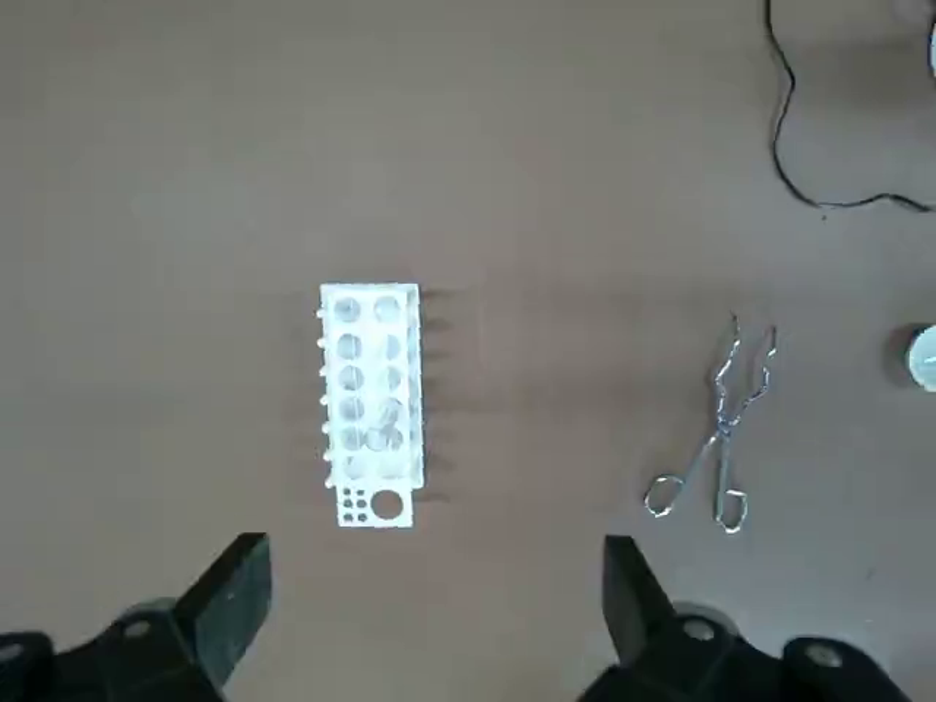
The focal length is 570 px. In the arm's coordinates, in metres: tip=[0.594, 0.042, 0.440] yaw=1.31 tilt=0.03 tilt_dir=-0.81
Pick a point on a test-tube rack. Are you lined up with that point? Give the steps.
Test-tube rack: at (370, 404)
Going straight down, the gripper lands at: (477, 342)
Error right in the picture ≈ -0.094 m
Error up in the picture ≈ -0.044 m
Picture right, in the arm's axes = (cos(yaw), sin(yaw)) = (cos(1.31), sin(1.31)) = (0.258, 0.966)
Picture up, in the arm's axes = (-sin(yaw), cos(yaw)) = (-0.966, 0.258)
Move = error right × picture right + error up × picture up = -0.094 × (0.258, 0.966) + (-0.044) × (-0.966, 0.258) = (0.018, -0.102) m
New position = tip + move = (0.594, 0.042) + (0.018, -0.102) = (0.612, -0.060) m
Length of the move = √(0.018² + (-0.102)²) = 0.104 m
Lined up (within 0.02 m)? 0.104 ≥ 0.02, so no
